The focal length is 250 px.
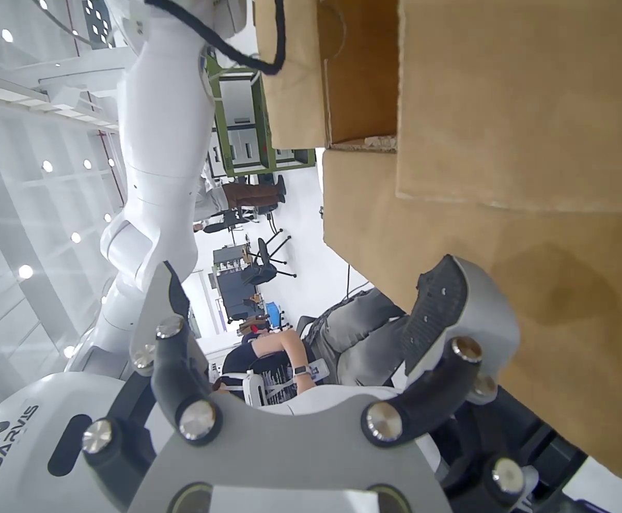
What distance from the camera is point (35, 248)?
3.310 m

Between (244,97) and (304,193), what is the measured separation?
1.066 m

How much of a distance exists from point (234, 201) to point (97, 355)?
283.7 cm

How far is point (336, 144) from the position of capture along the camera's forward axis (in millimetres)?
269

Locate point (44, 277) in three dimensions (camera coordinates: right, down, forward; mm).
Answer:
(-4101, 325, 3412)

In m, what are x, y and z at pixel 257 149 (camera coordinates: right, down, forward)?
(-0.445, -0.854, 1.952)

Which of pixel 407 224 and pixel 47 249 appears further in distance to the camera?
pixel 47 249

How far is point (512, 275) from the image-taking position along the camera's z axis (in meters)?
0.122

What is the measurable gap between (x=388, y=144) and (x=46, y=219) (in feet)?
18.091

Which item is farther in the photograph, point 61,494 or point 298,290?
point 298,290

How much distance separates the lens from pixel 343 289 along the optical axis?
7.025 feet

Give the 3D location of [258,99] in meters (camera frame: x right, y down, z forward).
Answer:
(-0.374, -1.089, 1.661)

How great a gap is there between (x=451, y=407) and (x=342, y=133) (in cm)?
28.2

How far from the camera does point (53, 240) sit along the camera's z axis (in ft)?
11.969

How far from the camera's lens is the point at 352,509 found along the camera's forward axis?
45 millimetres

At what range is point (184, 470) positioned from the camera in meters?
0.048

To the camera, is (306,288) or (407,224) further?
(306,288)

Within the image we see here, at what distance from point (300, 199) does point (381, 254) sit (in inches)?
101.13

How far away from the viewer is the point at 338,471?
5.0 cm

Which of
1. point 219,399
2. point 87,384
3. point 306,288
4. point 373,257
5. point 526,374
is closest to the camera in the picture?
point 219,399

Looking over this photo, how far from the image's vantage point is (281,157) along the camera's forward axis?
2.066 m

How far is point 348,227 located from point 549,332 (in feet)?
0.609

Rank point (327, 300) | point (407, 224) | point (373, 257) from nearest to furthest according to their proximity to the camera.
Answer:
1. point (407, 224)
2. point (373, 257)
3. point (327, 300)
